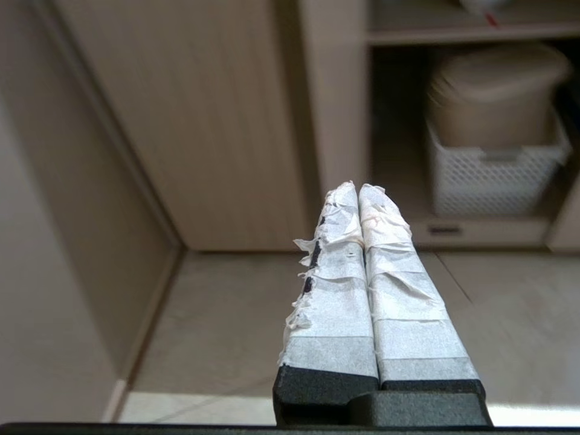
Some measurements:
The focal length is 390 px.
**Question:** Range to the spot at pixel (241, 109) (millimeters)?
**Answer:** Approximately 668 millimeters.

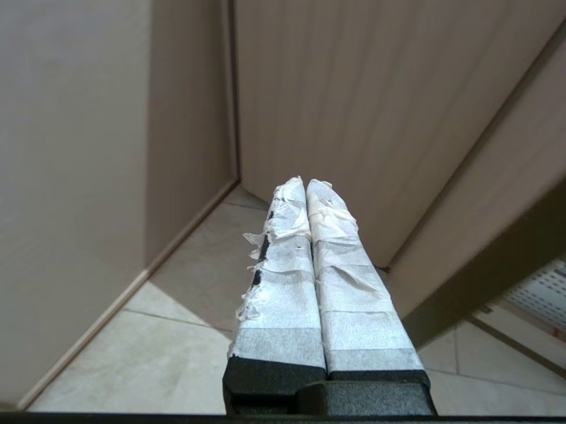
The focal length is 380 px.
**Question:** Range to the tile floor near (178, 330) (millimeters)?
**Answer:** Approximately 848 millimeters.

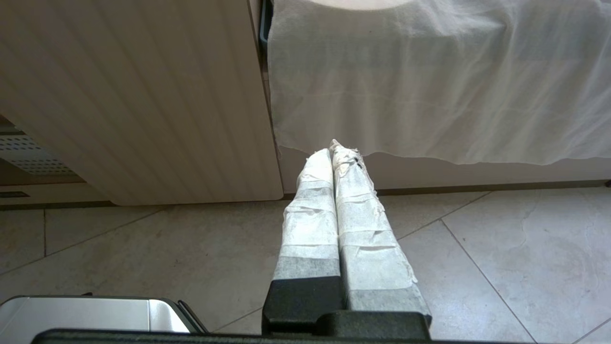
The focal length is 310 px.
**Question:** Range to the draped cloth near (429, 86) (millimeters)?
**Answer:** Approximately 473 millimeters.

